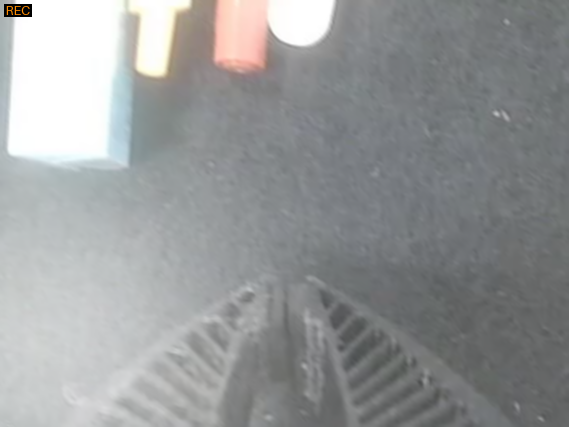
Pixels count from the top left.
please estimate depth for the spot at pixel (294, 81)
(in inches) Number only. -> 5.4
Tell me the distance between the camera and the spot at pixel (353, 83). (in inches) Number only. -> 5.3
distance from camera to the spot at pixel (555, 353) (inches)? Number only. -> 5.2
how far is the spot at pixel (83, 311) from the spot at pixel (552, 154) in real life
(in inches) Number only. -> 3.6
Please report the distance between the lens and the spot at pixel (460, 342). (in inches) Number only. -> 5.3
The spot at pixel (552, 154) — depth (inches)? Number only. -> 5.3
